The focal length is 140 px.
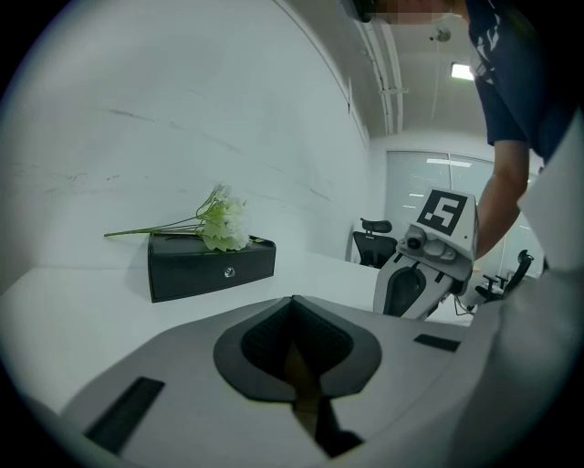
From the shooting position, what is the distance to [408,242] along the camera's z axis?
0.476 ft

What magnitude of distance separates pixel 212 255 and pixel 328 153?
0.834 metres

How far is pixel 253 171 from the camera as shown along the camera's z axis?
38.7 centimetres

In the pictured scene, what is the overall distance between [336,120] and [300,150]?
59.3cm

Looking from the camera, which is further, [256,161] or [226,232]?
[256,161]

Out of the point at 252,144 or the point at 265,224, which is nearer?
the point at 252,144

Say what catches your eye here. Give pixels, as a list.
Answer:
- ceiling panel light (461, 72)

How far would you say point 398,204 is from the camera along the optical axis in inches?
72.32

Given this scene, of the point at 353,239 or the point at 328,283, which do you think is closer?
the point at 328,283

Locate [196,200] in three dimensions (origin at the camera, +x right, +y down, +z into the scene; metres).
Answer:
(-0.215, -0.071, 0.278)

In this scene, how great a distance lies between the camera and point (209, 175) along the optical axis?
0.952 ft

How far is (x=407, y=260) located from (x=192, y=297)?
1.037 feet

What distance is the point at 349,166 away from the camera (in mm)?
1097

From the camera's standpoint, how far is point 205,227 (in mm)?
210

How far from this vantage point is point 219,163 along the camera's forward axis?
303mm

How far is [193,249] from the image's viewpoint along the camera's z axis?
0.616 feet

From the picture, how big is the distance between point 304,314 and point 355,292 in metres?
0.252

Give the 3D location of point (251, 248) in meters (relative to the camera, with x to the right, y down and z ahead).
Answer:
(-0.078, 0.033, 0.268)
